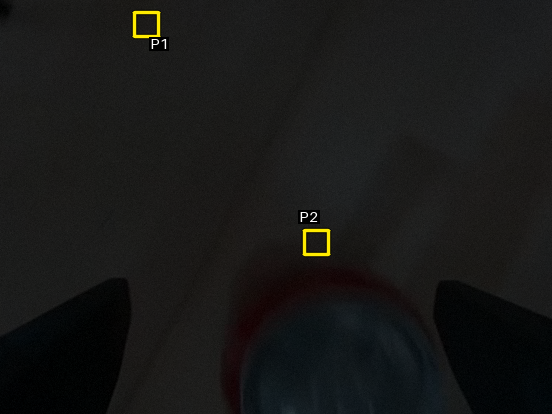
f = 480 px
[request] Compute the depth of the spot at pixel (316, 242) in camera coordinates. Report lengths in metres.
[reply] 0.250
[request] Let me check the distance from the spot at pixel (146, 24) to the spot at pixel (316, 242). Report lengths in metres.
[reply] 0.142
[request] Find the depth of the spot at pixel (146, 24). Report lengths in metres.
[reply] 0.240
